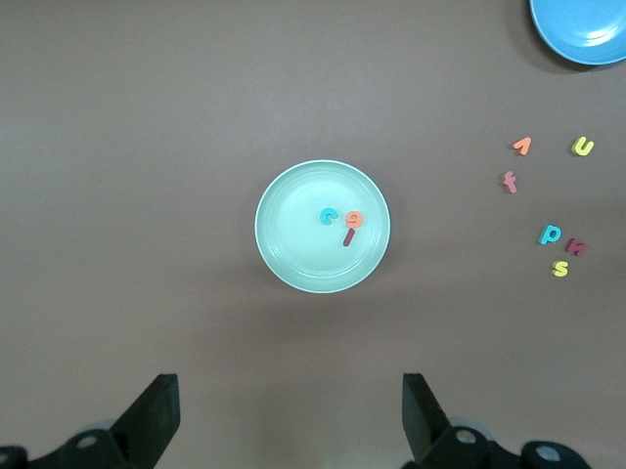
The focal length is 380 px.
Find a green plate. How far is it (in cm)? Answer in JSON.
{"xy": [300, 241], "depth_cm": 57.4}
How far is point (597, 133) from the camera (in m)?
0.55
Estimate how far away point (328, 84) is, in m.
0.54
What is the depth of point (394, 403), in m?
0.63
